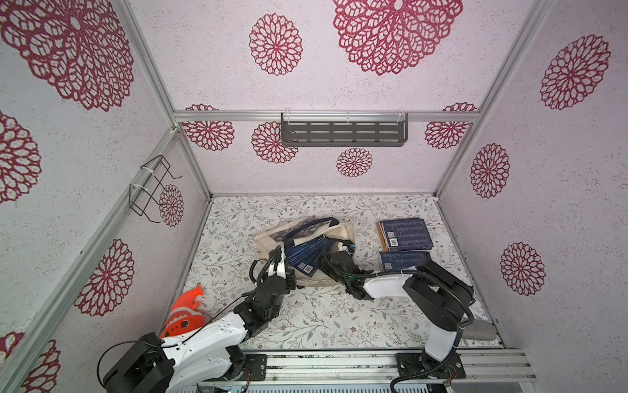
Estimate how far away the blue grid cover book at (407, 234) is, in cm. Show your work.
Actual size: about 18.9 cm
Endpoints: (385, 235), (429, 233)
Size in the image = sqrt((429 - 385)^2 + (235 - 233)^2) = 44 px
Focal length: about 240 px
Depth = focal length * actual size / size in the image = 240 * 18.9 / 44 = 103.1 cm
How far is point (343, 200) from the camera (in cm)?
121.7
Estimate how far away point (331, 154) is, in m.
1.110
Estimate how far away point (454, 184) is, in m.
1.167
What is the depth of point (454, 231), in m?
1.156
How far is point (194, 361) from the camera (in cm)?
49.3
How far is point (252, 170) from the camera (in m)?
1.161
